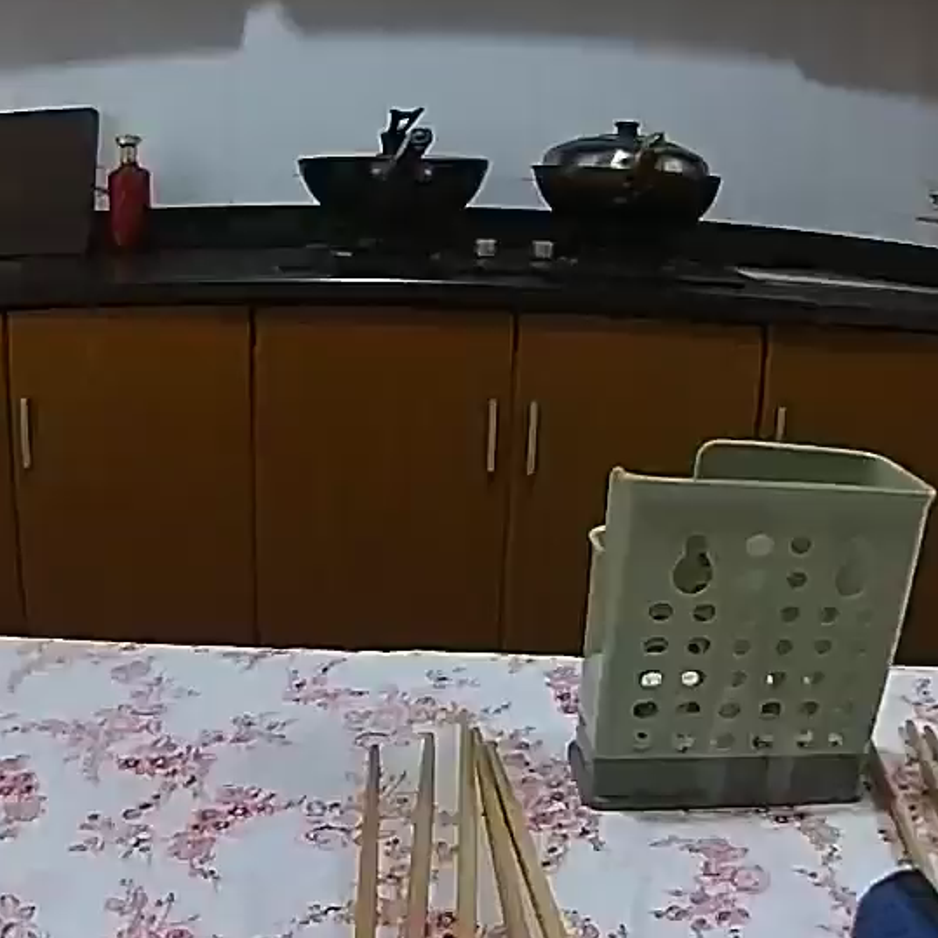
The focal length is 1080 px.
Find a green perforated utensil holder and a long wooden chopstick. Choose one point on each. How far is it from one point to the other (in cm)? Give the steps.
Green perforated utensil holder: pixel (743, 594), depth ~ 40.4 cm
Long wooden chopstick: pixel (502, 799), depth ~ 43.5 cm
Offset across the image ~ 12.5 cm
Depth offset = 43.5 - 40.4 = 3.1 cm
Total distance = sqrt(offset across the image**2 + depth offset**2) = sqrt(12.5**2 + 3.1**2) = 12.9 cm
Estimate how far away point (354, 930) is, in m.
0.357
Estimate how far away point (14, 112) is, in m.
1.921
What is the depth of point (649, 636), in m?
0.411
